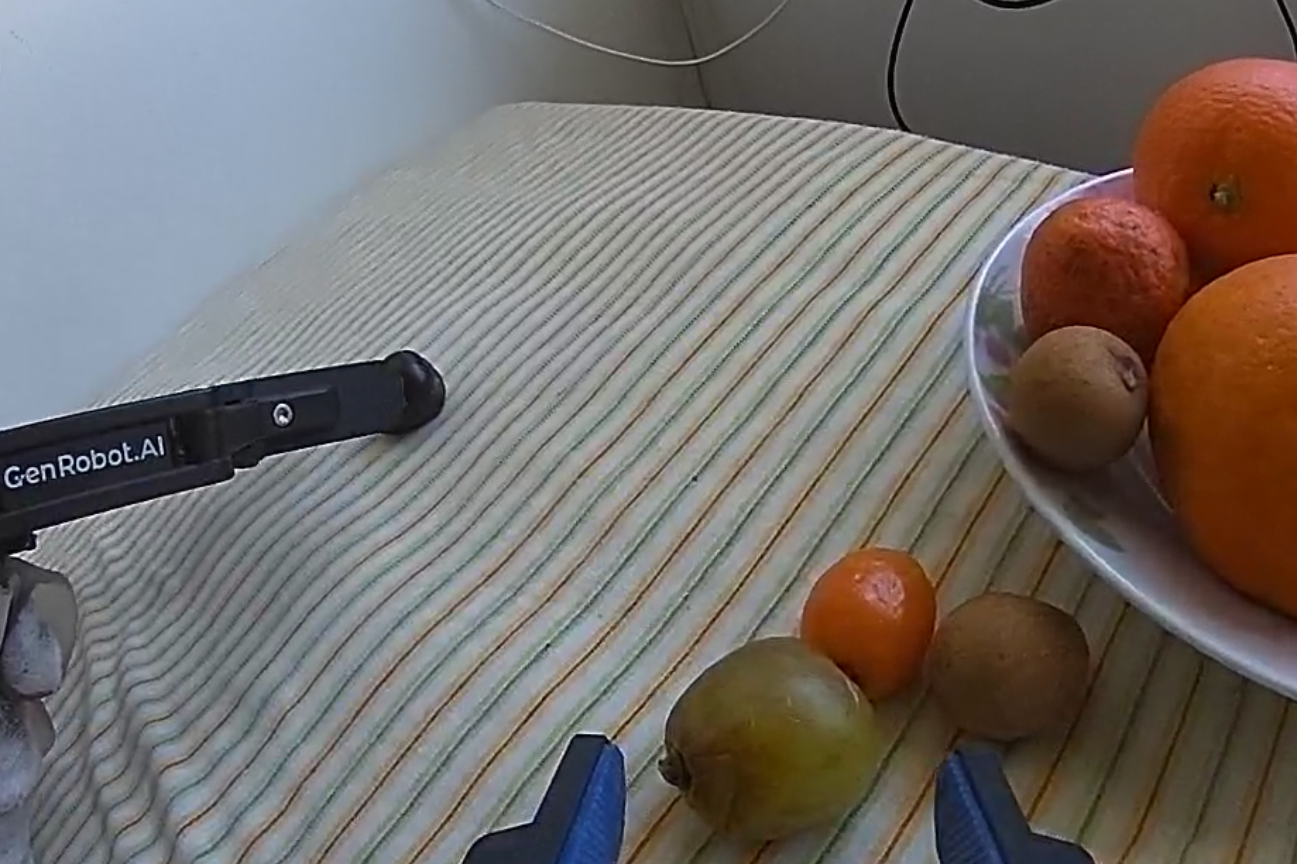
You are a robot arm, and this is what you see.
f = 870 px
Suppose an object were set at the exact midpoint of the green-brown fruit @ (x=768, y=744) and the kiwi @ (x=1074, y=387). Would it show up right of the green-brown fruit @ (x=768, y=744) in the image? yes
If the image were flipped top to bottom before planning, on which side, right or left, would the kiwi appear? right
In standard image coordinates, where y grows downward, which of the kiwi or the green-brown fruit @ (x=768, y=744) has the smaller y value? the kiwi
